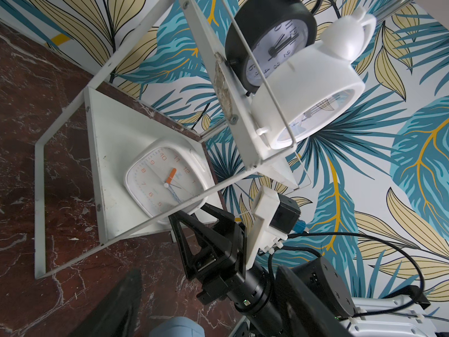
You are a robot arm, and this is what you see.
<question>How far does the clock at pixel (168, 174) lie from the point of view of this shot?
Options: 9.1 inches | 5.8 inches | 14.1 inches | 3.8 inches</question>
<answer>9.1 inches</answer>
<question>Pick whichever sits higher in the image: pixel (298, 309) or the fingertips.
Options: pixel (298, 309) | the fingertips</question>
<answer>the fingertips</answer>
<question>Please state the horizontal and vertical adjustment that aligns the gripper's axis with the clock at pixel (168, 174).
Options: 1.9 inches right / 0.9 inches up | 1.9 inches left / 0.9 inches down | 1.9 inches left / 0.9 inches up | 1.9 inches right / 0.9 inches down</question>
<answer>1.9 inches left / 0.9 inches down</answer>
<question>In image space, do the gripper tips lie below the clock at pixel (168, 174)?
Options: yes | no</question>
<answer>yes</answer>
